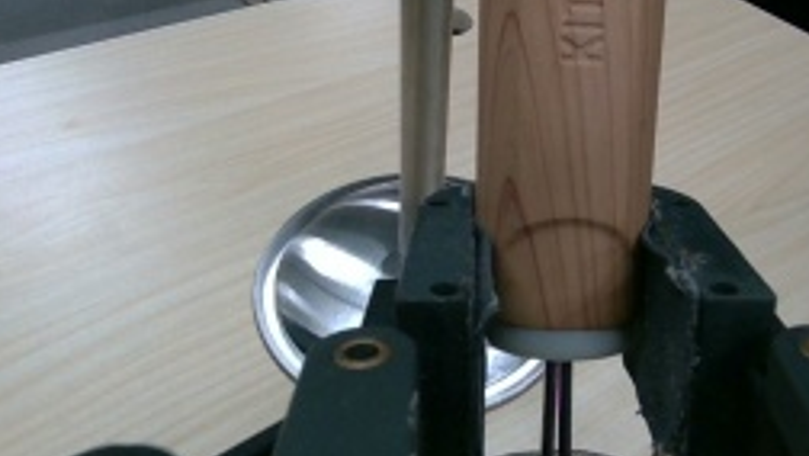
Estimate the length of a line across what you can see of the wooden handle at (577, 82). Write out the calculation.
Physical span: about 2.4 cm
Edges: (478, 80), (658, 84)
Apparent span = sqrt((658 - 478)^2 + (84 - 80)^2) = 180 px
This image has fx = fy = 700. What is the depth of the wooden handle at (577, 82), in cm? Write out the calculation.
Distance from the camera = focal length * physical span / apparent span = 700 * 2.4 / 180 = 9.3 cm
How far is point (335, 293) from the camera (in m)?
0.320
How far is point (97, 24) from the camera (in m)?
1.773
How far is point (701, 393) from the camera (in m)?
0.080
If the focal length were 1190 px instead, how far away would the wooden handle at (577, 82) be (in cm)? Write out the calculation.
Distance from the camera = focal length * physical span / apparent span = 1190 * 2.4 / 180 = 15.9 cm
